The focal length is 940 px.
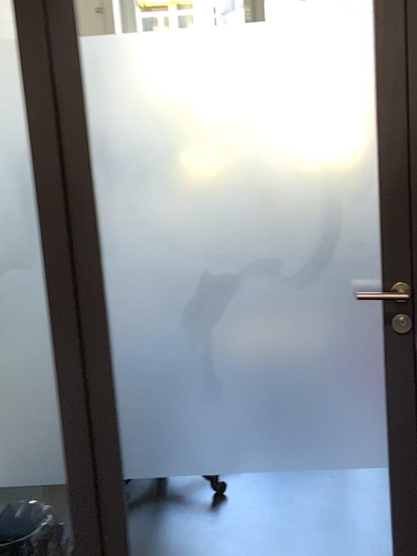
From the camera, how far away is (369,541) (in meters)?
3.18

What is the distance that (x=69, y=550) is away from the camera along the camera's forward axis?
276 centimetres

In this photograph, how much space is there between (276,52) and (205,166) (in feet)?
1.14

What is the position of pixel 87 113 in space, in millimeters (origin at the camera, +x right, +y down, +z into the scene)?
(-320, -431, 2464)

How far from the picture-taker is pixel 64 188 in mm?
2489

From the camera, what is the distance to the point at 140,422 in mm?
2653

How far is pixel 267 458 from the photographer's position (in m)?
2.64

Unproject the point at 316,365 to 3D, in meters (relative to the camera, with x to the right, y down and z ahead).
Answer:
(0.30, 0.24, 2.58)

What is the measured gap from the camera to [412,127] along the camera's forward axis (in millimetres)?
2392

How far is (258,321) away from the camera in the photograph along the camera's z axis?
2567 mm

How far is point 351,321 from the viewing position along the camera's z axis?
2555 mm

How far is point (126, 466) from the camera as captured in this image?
8.80 ft

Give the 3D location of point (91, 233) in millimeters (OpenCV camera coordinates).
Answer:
(-316, -121, 2530)
